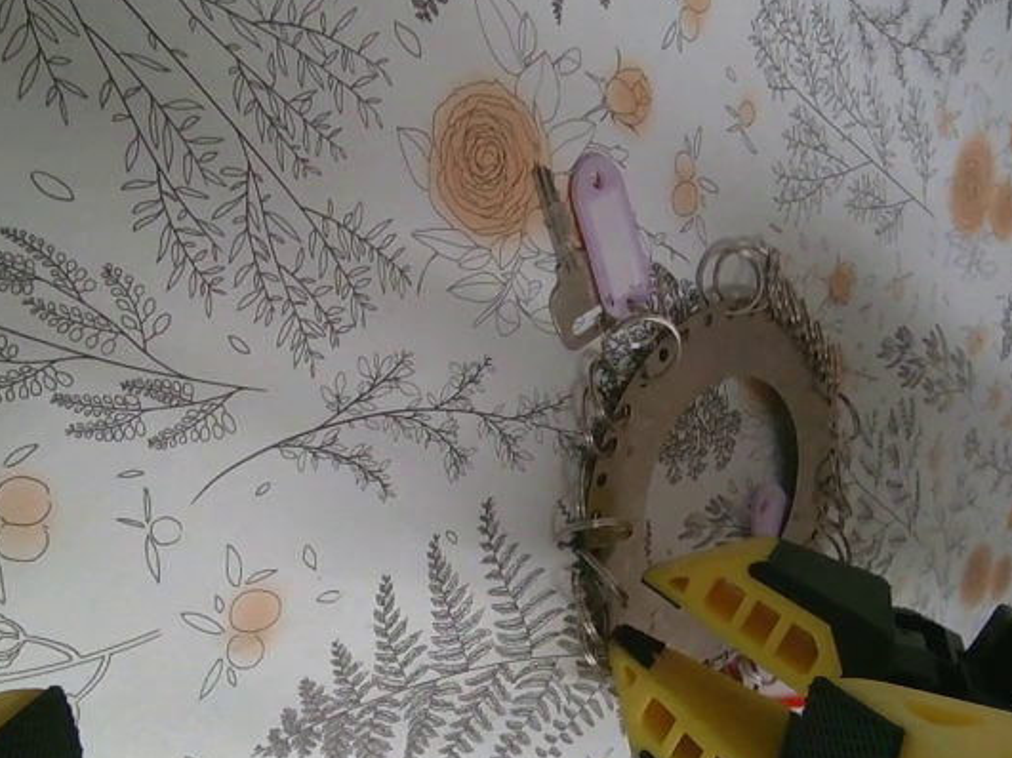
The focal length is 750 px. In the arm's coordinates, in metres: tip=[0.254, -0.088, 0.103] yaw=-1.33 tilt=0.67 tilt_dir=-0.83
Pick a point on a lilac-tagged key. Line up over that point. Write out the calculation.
Lilac-tagged key: pixel (599, 193)
Where the gripper would land: (203, 551)
Gap right in the picture: about 0.116 m
Gap up in the picture: about 0.088 m
Picture right, in the arm's axes = (cos(yaw), sin(yaw)) = (cos(-1.33), sin(-1.33)) = (0.238, -0.971)
Picture up, in the arm's axes = (-sin(yaw), cos(yaw)) = (0.971, 0.238)
Move = gap right * picture right + gap up * picture up = 0.116 * (0.238, -0.971) + 0.088 * (0.971, 0.238) = (0.113, -0.092) m
New position = tip + move = (0.254, -0.088) + (0.113, -0.092) = (0.367, -0.180) m
Length of the move = sqrt(0.113^2 + (-0.092)^2) = 0.146 m
Lined up before moving (within 0.02 m)? 0.146 >= 0.02, so no
